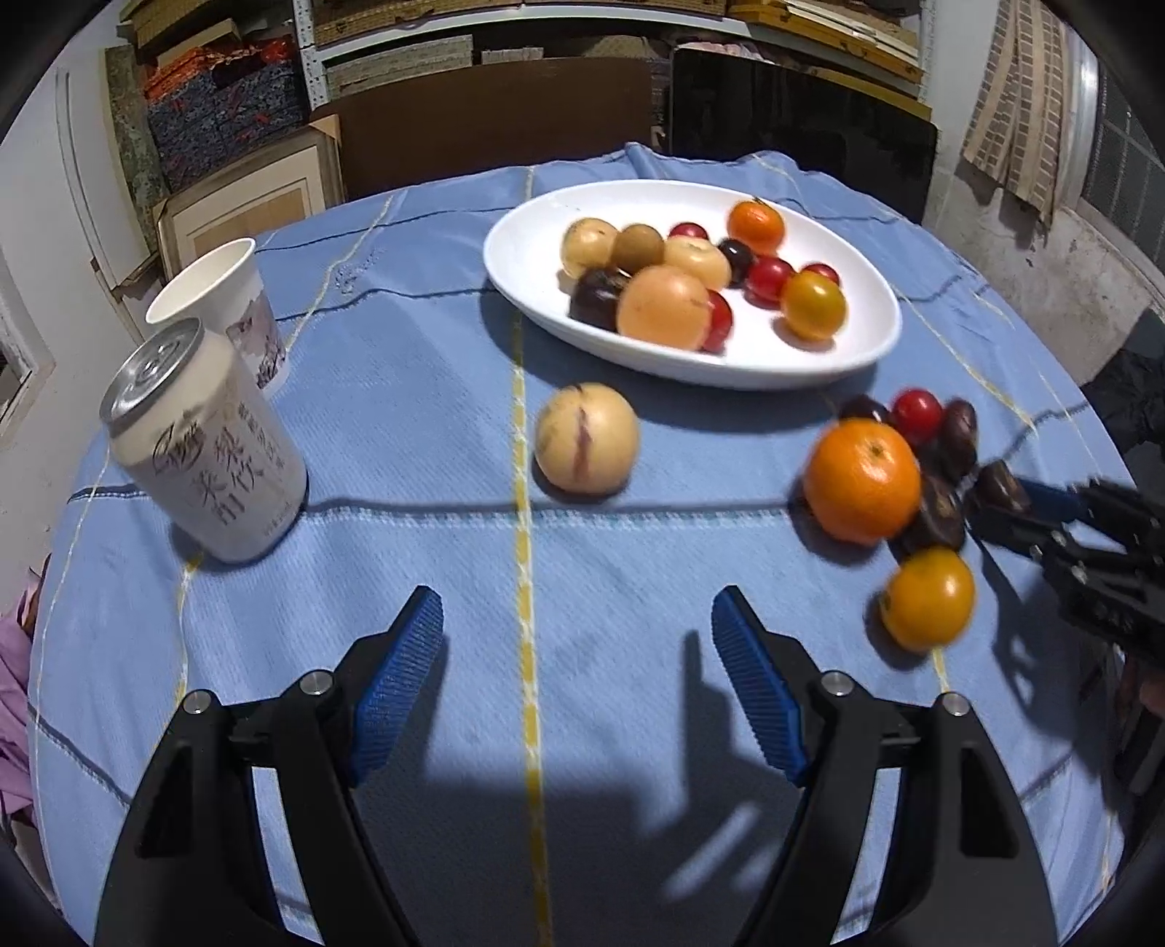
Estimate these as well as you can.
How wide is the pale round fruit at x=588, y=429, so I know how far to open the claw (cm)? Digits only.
3.6
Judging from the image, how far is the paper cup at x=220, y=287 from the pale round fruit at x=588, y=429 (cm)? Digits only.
18.8
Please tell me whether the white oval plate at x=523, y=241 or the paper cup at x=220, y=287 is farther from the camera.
white oval plate
